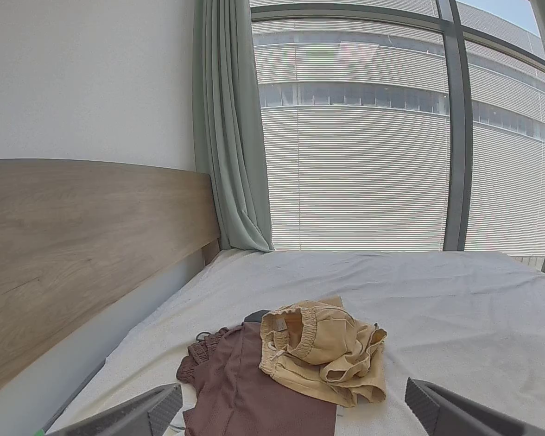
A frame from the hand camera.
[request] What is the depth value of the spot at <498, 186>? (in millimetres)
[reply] 1293 mm
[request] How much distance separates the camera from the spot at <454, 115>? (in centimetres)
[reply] 136.6 cm
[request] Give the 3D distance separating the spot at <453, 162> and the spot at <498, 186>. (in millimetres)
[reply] 386 mm
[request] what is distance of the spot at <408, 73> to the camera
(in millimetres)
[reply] 1414 mm
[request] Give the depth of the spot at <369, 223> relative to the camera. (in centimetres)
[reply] 152.0 cm
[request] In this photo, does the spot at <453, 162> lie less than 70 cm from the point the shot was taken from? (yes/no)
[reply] no
